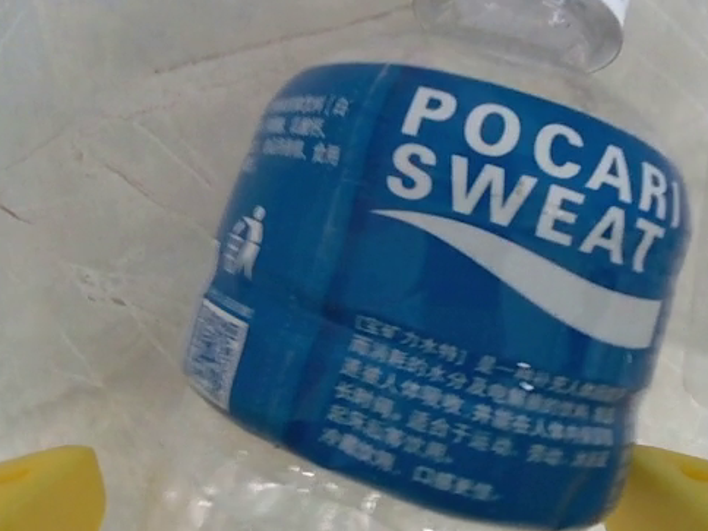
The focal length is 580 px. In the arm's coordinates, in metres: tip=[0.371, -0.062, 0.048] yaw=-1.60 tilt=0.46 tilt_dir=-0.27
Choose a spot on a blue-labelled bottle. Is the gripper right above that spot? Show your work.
Blue-labelled bottle: pixel (435, 302)
Where the gripper would land: (334, 423)
Error right in the image ~ 0.006 m
Error up in the image ~ 0.030 m
Image right, in the arm's axes = (cos(yaw), sin(yaw)) = (cos(-1.60), sin(-1.60)) = (-0.029, -1.000)
Image up, in the arm's axes = (-sin(yaw), cos(yaw)) = (1.000, -0.029)
Move = error right * image right + error up * image up = 0.006 * (-0.029, -1.000) + 0.030 * (1.000, -0.029) = (0.030, -0.007) m
Goal = tip + move = (0.371, -0.062) + (0.030, -0.007) = (0.401, -0.069) m
Distance to move = sqrt(0.030**2 + (-0.007)**2) = 0.031 m
Lined up (within 0.02 m)? 0.031 >= 0.02, so no
